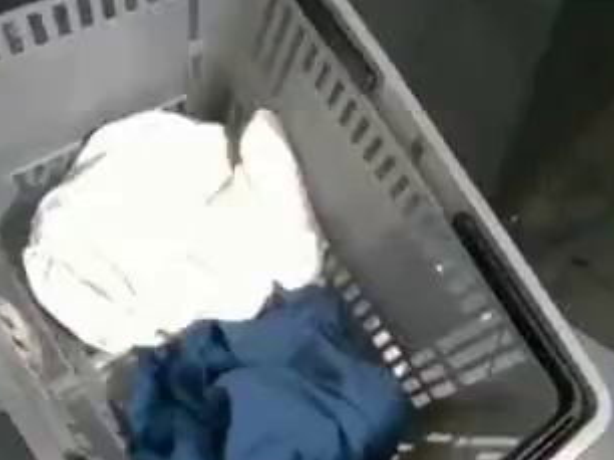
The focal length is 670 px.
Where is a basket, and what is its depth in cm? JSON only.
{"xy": [542, 354], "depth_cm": 43.8}
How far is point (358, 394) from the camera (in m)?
0.50
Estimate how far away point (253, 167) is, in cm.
53.6
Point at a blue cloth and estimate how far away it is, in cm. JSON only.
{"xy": [269, 402], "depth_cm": 46.2}
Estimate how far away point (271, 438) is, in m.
0.46
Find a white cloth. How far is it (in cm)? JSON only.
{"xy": [169, 221], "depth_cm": 51.8}
